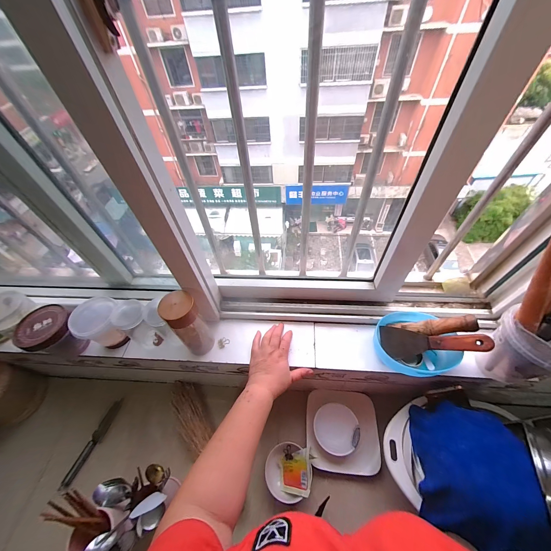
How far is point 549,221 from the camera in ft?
1.61

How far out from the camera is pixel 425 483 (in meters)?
0.43

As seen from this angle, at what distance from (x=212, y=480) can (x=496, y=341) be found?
0.55 metres

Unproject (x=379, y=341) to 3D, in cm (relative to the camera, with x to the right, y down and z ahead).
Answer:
(23.2, 14.6, 53.7)

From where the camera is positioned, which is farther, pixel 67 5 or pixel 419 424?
pixel 419 424

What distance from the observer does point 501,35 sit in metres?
0.23

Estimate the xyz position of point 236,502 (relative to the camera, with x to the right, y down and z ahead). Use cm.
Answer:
(-5.5, 32.1, 34.2)

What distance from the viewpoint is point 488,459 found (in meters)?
0.41

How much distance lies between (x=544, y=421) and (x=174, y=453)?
0.85m

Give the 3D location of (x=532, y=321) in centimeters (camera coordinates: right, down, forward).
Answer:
(41.3, 7.3, 38.9)

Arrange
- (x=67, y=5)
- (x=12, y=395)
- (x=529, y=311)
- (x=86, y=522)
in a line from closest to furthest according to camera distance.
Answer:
(x=67, y=5), (x=529, y=311), (x=86, y=522), (x=12, y=395)

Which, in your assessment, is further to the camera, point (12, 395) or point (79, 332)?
point (12, 395)

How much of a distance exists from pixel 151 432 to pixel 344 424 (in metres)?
0.51

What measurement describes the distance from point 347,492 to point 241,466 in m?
0.35

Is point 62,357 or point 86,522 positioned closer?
point 86,522

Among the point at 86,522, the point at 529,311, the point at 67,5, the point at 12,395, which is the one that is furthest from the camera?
the point at 12,395

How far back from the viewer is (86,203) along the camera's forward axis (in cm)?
47.0

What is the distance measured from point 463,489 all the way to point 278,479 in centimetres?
36.2

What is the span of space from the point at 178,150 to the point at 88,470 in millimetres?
769

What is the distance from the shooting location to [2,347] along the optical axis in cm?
61.7

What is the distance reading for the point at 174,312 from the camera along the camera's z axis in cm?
43.7

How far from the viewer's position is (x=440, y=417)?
1.641 feet

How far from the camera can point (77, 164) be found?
1.557ft
